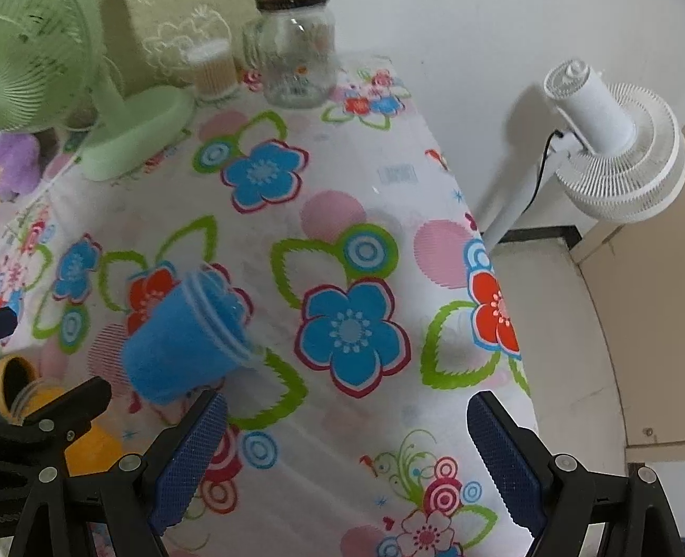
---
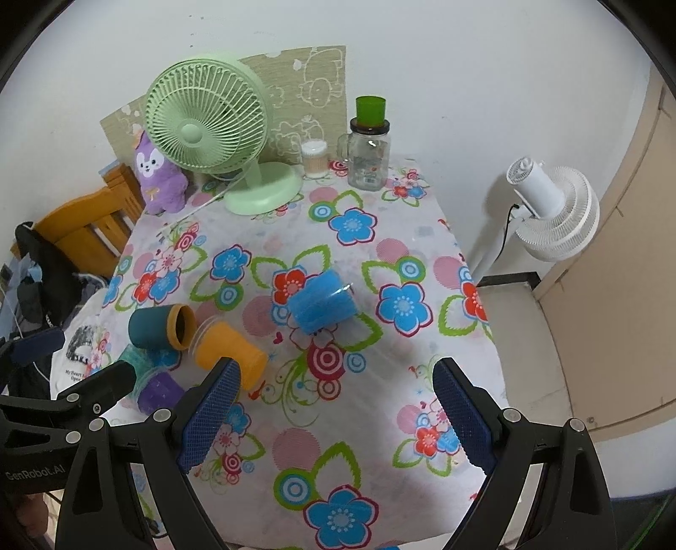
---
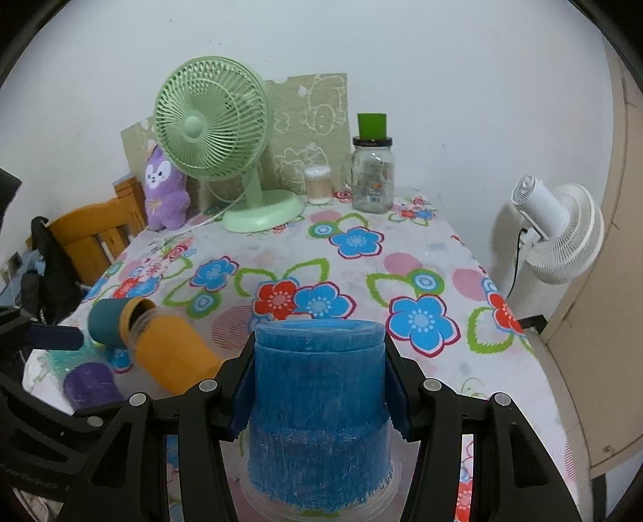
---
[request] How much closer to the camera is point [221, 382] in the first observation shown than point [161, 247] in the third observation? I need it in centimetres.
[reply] 23.0 cm
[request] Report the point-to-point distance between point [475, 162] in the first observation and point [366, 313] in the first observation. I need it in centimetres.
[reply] roughly 60.3 cm
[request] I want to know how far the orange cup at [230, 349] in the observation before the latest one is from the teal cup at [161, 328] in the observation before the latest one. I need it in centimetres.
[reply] roughly 12.3 cm
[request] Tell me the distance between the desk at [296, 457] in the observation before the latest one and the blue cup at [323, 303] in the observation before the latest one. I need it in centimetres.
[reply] roughly 19.1 cm
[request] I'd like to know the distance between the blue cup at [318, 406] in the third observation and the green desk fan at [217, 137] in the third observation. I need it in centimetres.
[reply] roughly 35.5 cm
